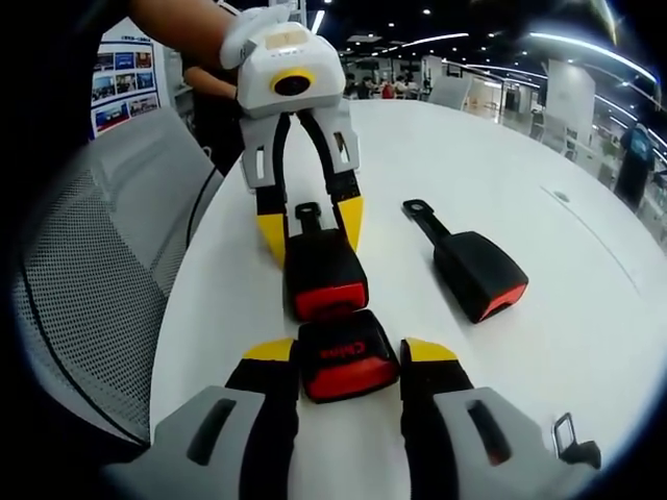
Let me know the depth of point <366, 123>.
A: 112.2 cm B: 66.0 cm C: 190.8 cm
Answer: B
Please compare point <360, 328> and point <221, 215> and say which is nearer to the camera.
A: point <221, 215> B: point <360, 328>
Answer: B
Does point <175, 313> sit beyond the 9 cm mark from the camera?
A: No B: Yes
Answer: B
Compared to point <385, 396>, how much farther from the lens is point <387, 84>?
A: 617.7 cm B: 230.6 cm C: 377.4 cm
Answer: C
